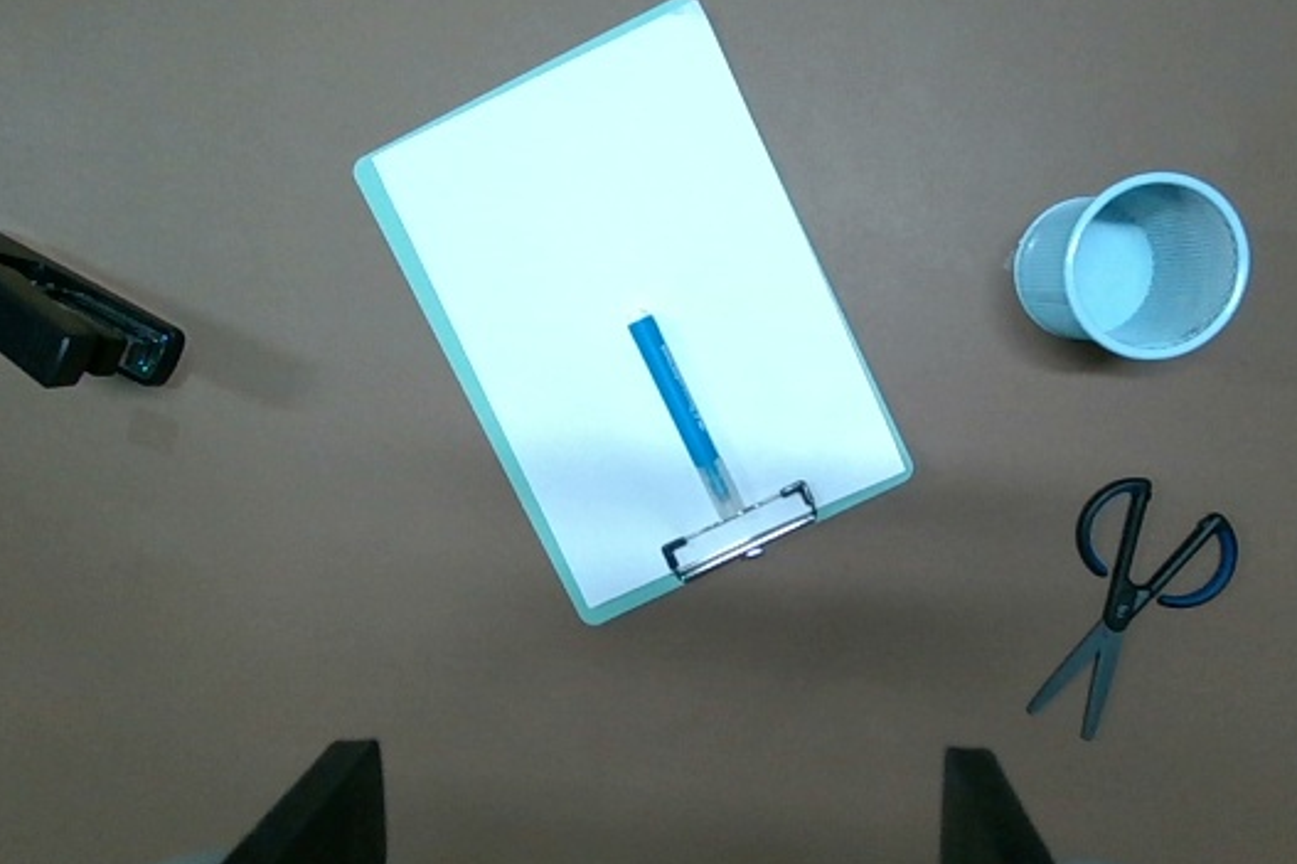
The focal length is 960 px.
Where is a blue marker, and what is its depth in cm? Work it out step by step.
Pixel: (660, 360)
Edges: (639, 321), (734, 515)
Size in pixels = √((734 - 639)² + (515 - 321)²) = 216 px
Physical size ≈ 12.8 cm
Depth = focal length · physical size / size in pixels = 960 · 12.8 / 216 = 56.9 cm
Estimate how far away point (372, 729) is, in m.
0.595
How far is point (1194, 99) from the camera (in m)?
0.542
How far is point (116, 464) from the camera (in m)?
0.578
